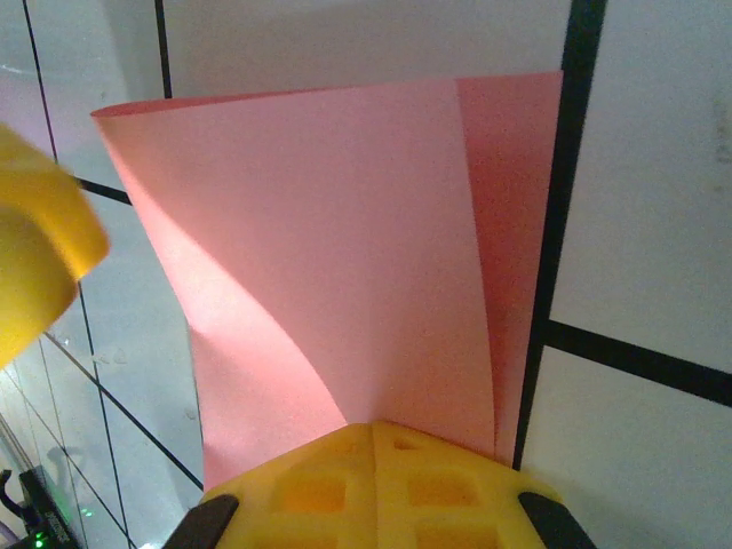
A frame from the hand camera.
Q: Looking at this photo, what's the depth of the spot at x=167, y=442, in centimeters? No need to be exact. Return JSON.
A: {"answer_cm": 16}
Q: Who is nearer to the camera, the spot at x=263, y=261 or the spot at x=541, y=451? Return JSON.
A: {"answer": "spot at x=541, y=451"}
Q: Could you estimate how far the paper located at x=343, y=252 is from the camera, in centimeters? No need to be exact. Return JSON.
A: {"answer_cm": 7}
Q: What distance separates the spot at x=614, y=299 from the camera, in centimeters? No need to be exact. Return JSON.
A: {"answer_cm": 5}
Q: Can you tell how far the spot at x=602, y=444 is from the camera, in centimeters? No need to be exact. Return JSON.
A: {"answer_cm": 6}
Q: Looking at this photo, what's the depth of the spot at x=434, y=488, in centimeters? No need to be exact. Return JSON.
A: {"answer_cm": 7}
Q: depth of the spot at x=391, y=514
(Unit: centimeters) No need to be exact. Return JSON.
A: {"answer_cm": 6}
